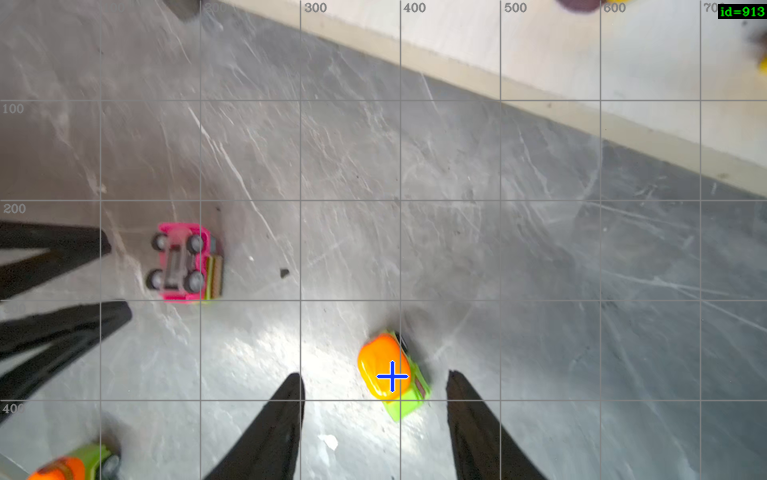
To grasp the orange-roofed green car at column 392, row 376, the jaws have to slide right.
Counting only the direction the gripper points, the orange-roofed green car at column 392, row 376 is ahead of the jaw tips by 3.7 cm.
